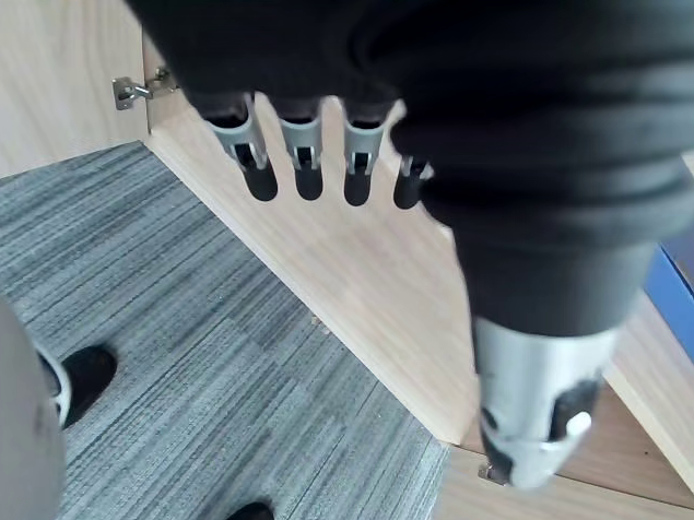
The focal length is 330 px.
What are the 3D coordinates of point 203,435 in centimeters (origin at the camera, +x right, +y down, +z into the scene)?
(-22.3, 27.3, 51.3)

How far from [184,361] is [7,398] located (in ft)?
1.405

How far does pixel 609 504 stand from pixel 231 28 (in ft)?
2.038

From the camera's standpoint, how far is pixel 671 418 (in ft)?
0.964

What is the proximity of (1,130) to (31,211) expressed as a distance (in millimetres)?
162

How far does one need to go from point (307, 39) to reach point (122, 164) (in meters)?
0.630

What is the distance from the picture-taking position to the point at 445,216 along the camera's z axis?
5.4 cm

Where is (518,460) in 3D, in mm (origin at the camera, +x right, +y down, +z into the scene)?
(32, 37, 60)

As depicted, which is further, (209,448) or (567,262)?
(209,448)

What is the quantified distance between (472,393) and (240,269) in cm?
51.0

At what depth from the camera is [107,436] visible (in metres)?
0.459

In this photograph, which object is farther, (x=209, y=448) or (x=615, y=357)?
(x=209, y=448)

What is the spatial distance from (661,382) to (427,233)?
429 millimetres

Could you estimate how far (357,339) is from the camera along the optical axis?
0.603 m

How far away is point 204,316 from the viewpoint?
1.819ft

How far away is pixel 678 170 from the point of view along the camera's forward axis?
1.53 inches

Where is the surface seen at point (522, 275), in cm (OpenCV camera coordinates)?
(2.4, 0.2, 4.5)

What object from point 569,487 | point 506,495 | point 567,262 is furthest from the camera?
point 506,495

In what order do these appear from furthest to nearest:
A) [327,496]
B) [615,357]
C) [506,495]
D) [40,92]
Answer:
[327,496], [506,495], [40,92], [615,357]

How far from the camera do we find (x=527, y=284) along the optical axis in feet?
0.149

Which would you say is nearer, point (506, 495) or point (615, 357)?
point (615, 357)

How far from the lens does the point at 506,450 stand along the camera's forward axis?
0.059 meters

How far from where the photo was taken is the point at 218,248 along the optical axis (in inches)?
23.26
